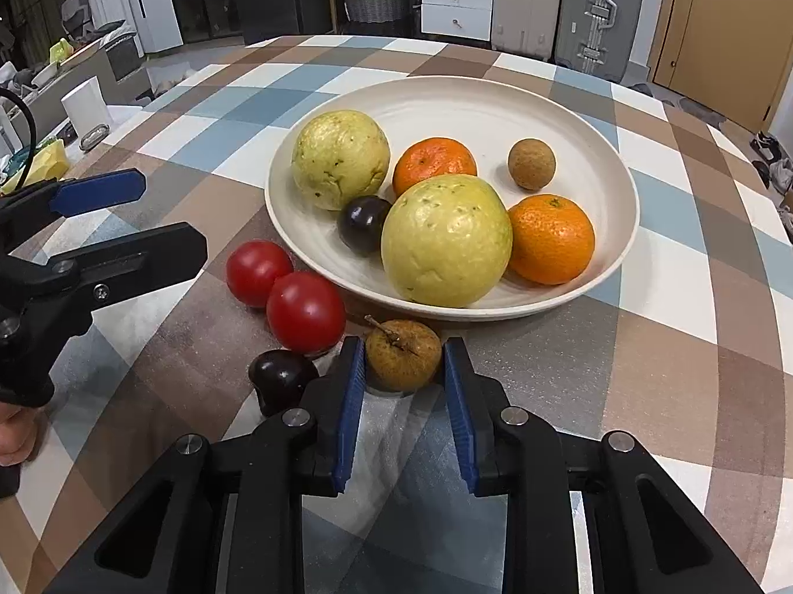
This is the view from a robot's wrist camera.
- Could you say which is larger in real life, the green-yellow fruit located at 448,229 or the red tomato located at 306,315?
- The green-yellow fruit
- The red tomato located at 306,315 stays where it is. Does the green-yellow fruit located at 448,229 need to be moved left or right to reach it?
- Left
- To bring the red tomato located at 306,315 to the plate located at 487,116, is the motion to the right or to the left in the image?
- Right
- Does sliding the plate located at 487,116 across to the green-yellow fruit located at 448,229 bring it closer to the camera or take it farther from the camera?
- Closer
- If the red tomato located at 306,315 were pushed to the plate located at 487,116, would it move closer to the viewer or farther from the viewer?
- Farther
